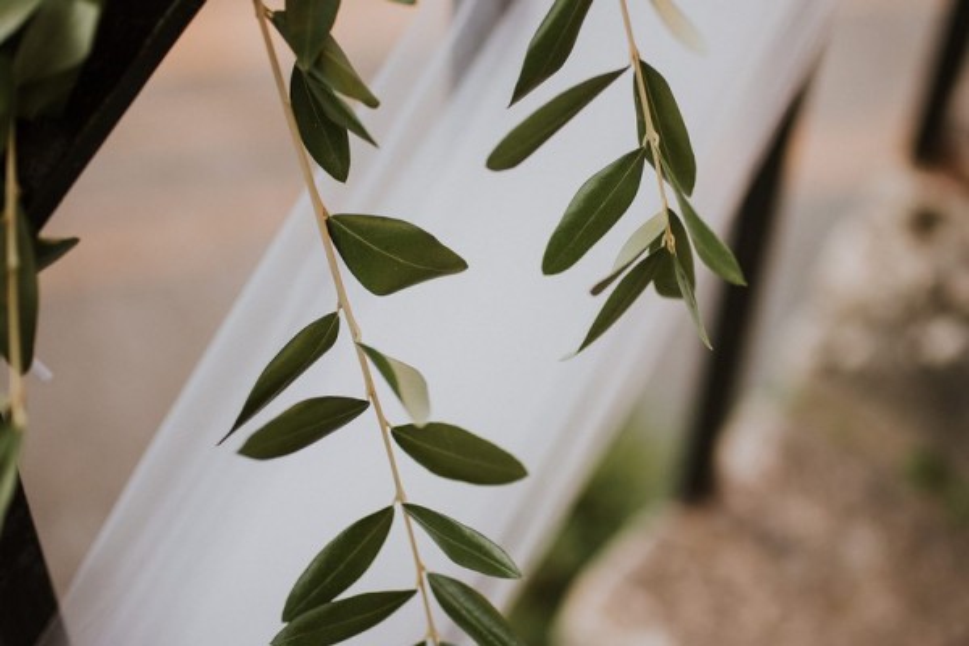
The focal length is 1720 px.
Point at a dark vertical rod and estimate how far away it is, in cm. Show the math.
Location: (735, 317)
Edges: (690, 501), (803, 91)
Size in pixels = sqrt((803 - 690)^2 + (501 - 91)^2) = 425 px
Real size ≈ 31.2 cm
Distance = focal length * real size / size in pixels = 1720 * 31.2 / 425 = 126.3 cm
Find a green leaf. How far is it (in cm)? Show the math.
Location: (546, 121)
Edges: (488, 167), (625, 68)
Size in pixels = sqrt((625 - 488)^2 + (167 - 68)^2) = 169 px
Real size ≈ 5.3 cm
Distance = focal length * real size / size in pixels = 1720 * 5.3 / 169 = 53.9 cm
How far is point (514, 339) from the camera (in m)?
0.672
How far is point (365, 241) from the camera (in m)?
0.506
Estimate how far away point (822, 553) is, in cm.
136.4
